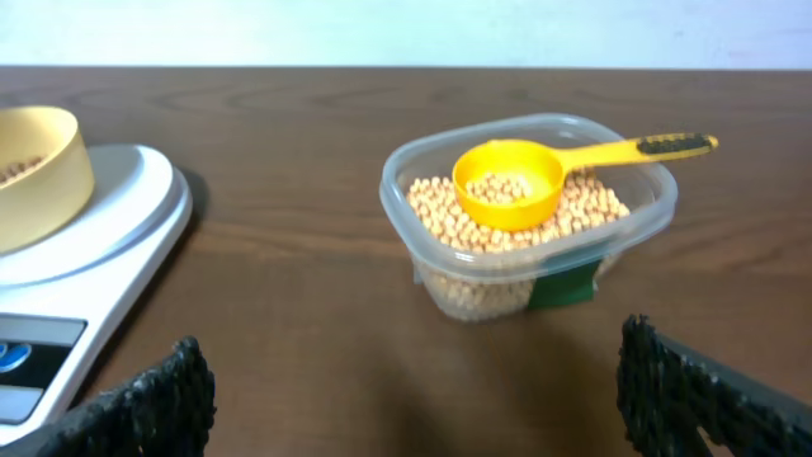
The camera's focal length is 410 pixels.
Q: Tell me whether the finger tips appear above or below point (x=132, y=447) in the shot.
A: above
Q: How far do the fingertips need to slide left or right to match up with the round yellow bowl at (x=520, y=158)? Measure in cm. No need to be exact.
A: right 7 centimetres
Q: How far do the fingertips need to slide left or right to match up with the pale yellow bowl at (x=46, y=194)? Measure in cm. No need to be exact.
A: left 21 centimetres
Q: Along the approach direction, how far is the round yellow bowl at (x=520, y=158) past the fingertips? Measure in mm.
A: 183 millimetres
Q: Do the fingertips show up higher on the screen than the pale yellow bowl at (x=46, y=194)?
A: no
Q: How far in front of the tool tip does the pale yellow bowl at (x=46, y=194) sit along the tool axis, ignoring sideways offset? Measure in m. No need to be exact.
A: 0.15 metres
